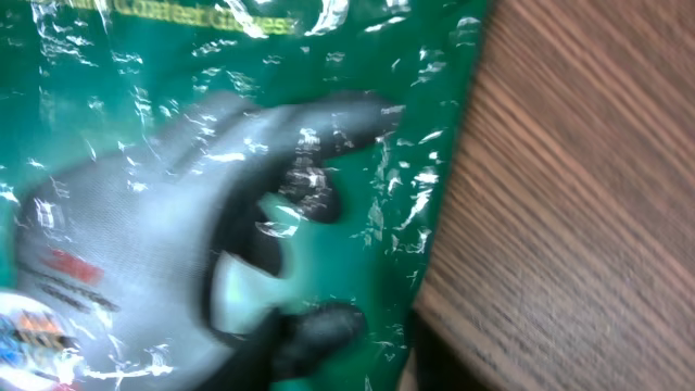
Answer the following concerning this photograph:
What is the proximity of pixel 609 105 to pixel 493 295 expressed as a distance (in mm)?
56

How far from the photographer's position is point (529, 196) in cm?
9.0

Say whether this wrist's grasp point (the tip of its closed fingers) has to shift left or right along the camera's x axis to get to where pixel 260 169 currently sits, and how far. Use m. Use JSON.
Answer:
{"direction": "left", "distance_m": 0.022}

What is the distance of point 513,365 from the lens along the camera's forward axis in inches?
3.96

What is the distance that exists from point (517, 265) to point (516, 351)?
0.086ft

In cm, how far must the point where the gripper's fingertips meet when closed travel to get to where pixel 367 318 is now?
0.7

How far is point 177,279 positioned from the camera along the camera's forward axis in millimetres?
99

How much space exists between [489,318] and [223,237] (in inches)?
3.03

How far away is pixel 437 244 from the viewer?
3.72 inches

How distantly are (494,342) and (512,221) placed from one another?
0.036 m

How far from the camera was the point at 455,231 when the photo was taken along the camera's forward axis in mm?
94

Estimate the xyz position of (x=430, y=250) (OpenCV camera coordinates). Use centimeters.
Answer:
(2.3, 1.5, 9.5)

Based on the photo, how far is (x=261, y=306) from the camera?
9.8 centimetres

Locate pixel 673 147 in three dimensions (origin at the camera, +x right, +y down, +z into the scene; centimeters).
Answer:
(8.0, -1.1, 8.5)

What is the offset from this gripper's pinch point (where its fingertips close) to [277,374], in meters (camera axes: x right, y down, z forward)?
(-0.015, 0.006, -0.014)

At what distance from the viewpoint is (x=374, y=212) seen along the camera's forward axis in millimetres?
92

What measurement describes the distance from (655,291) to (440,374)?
7.4cm

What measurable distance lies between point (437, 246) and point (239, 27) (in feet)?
0.248

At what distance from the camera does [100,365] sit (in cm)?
10.2

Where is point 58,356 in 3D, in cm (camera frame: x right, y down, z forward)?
(-8.3, 4.7, 10.1)

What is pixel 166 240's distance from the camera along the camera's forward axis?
97 millimetres
